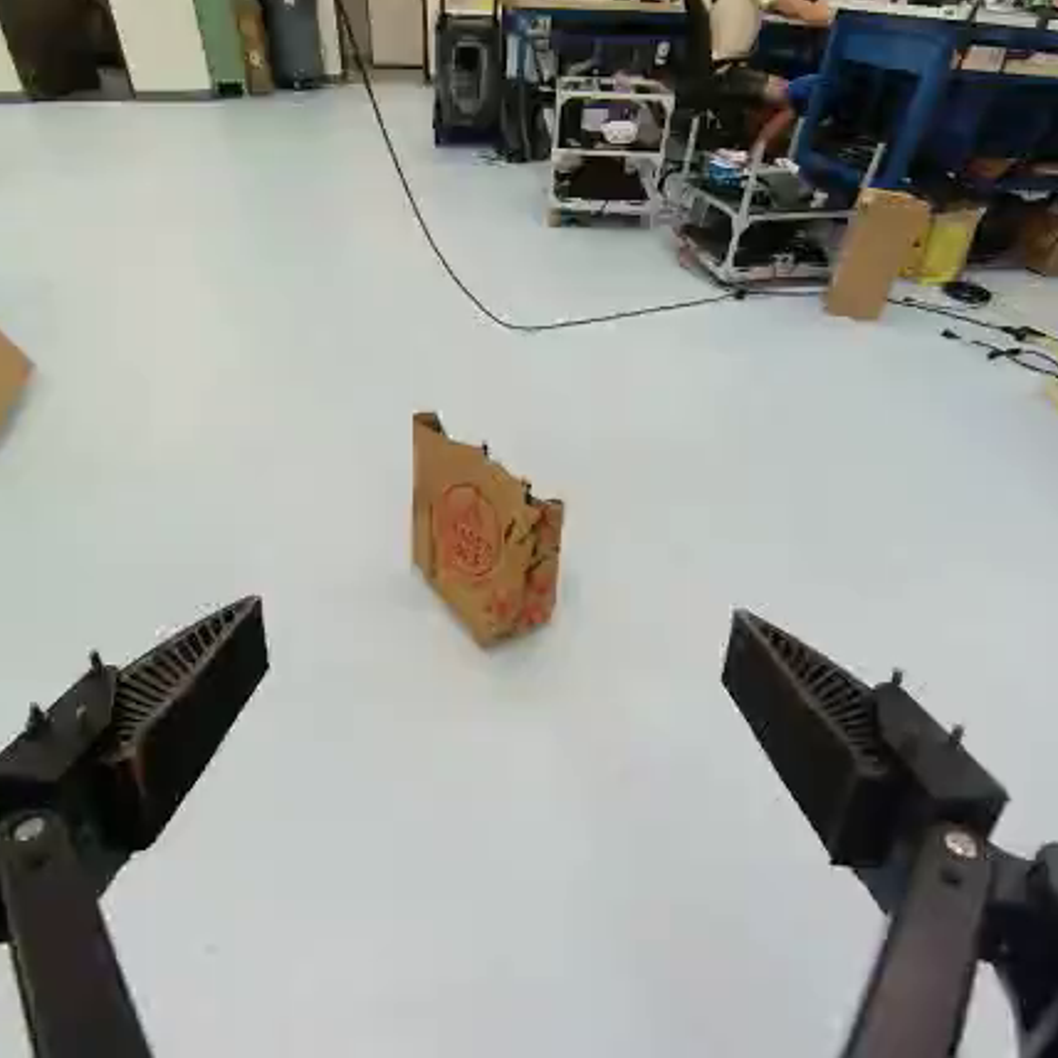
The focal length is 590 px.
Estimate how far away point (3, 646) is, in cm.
116.8
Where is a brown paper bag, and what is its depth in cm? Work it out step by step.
Position in the image: (485, 540)
Edge pixels: (488, 456), (488, 643)
Size in pixels = 643 - 456 = 187 px
Physical size ~ 36.7 cm
Depth = focal length * physical size / size in pixels = 590 * 36.7 / 187 = 115.8 cm
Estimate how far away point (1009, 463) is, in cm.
169.6
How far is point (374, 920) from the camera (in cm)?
84.4
